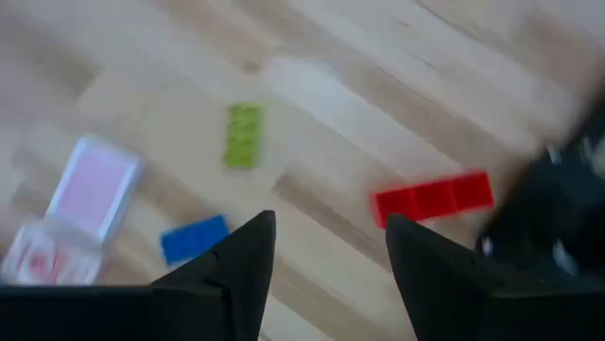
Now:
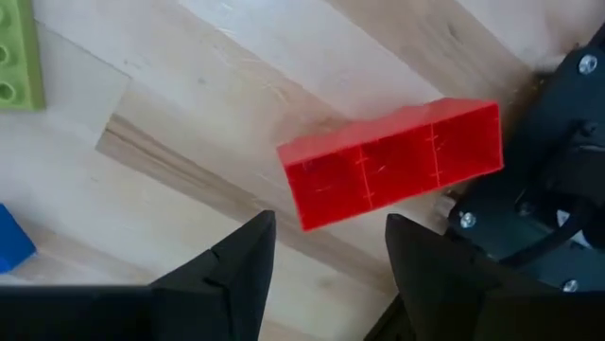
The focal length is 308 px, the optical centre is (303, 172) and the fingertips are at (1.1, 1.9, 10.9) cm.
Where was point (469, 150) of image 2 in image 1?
[475, 193]
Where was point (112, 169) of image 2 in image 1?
[278, 201]
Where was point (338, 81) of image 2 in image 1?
[401, 160]
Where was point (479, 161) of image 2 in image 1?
[479, 200]
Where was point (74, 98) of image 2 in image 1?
[268, 164]
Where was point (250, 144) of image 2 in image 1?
[351, 192]
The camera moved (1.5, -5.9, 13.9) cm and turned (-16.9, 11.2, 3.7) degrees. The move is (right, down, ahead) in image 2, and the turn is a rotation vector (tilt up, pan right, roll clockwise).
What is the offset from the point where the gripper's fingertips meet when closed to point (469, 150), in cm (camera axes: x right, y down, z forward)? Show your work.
In image 1: (475, 193)
Lens distortion: small
Without the rotation = (475, 193) rotated by (16.9, -11.2, -3.7) degrees = (404, 94)
Disparity in x = 404 − 469 = -65 px
Pixels from centre = 404 − 303 = 101 px
Depth = (focal length × move right − pixels from centre × move ahead) ÷ disparity = (308 × 1.5 − 101 × 13.9) ÷ (-65) = (462 − 1403.9) ÷ (-65) = -941.9 ÷ (-65) = 14.5 cm
Right of the camera = (x − centre x) × depth ÷ focal length = (469 − 303) × 14.5 ÷ 308 = 7.8 cm
Down from the camera = (y − centre y) × depth ÷ focal length = (150 − 172) × 14.5 ÷ 308 = -1.0 cm
From the fingertips = (right, down, depth) − fingertips = (7.8, -1.0, 14.5) − (1.1, 1.9, 10.9) = (6.7, -2.9, 3.6) cm
Between the fingers? no
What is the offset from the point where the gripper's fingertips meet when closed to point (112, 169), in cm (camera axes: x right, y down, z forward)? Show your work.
In image 1: (278, 201)
Lens distortion: small
Without the rotation = (278, 201) rotated by (16.9, -11.2, -3.7) degrees = (213, 112)
Disparity in x = 213 − 112 = 101 px
Pixels from centre = 213 − 303 = -90 px
Depth = (focal length × move right − pixels from centre × move ahead) ÷ disparity = (308 × 1.5 − (-90) × 13.9) ÷ 101 = (462 − (-1251)) ÷ 101 = 1713 ÷ 101 = 17.0 cm
Right of the camera = (x − centre x) × depth ÷ focal length = (112 − 303) × 17.0 ÷ 308 = -10.5 cm
Down from the camera = (y − centre y) × depth ÷ focal length = (169 − 172) × 17.0 ÷ 308 = -0.2 cm
From the fingertips = (right, down, depth) − fingertips = (-10.5, -0.2, 17.0) − (1.1, 1.9, 10.9) = (-11.6, -2.1, 6.1) cm
Between the fingers? no
